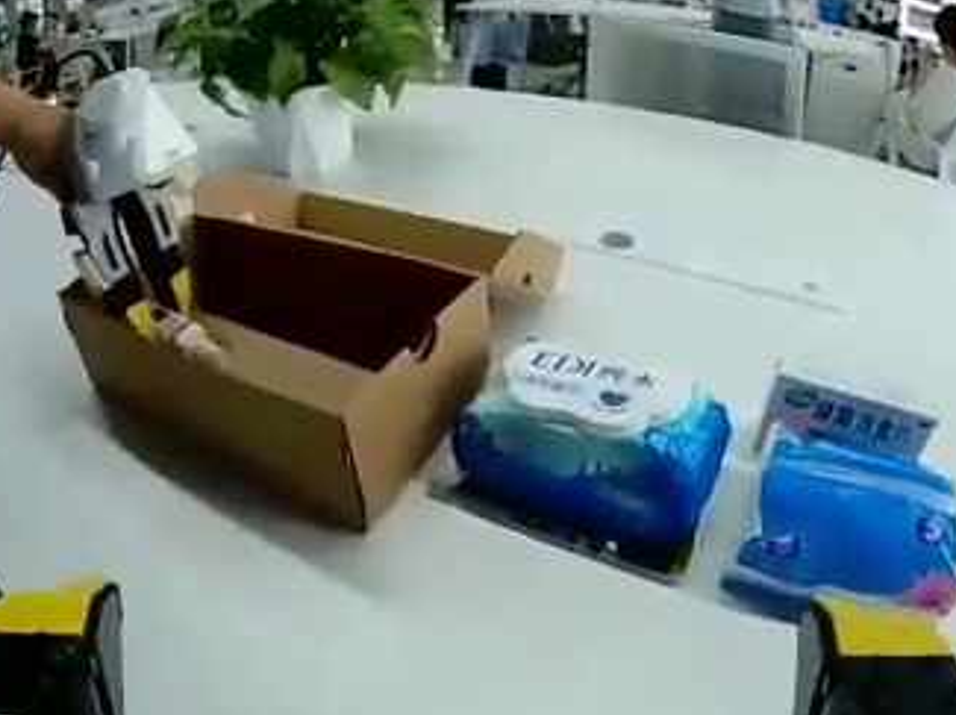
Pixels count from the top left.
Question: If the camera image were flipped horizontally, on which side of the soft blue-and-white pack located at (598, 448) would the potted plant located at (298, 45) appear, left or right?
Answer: right

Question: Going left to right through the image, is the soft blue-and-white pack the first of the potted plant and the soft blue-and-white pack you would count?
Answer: no

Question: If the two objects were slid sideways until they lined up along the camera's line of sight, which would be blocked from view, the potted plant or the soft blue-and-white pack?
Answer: the potted plant

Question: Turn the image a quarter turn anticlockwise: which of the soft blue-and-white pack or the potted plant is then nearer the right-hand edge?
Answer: the soft blue-and-white pack

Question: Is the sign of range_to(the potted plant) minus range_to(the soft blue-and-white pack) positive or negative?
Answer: positive

